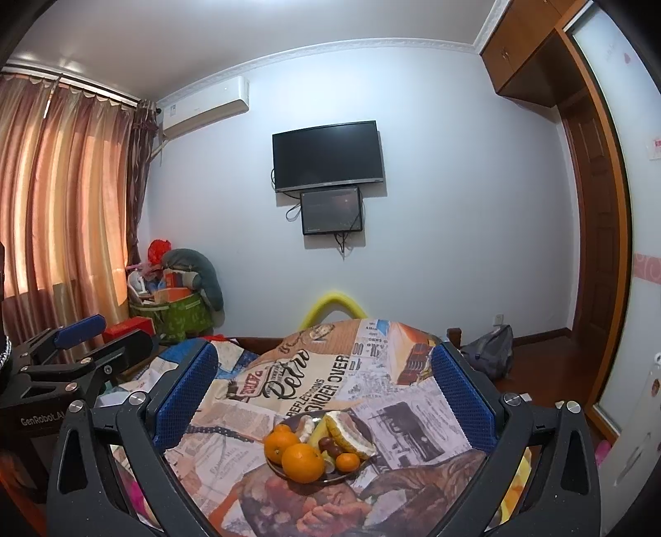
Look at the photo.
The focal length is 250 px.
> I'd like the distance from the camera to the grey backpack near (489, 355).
About 1.28 m from the camera.
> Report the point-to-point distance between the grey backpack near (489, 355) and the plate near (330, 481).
It comes to 1.43 m.
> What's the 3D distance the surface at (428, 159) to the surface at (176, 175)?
I'd say 2.02 m.
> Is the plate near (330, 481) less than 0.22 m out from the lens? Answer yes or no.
no
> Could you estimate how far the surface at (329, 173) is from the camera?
Around 1.57 m.
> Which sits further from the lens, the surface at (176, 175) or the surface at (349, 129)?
The surface at (176, 175) is the more distant one.
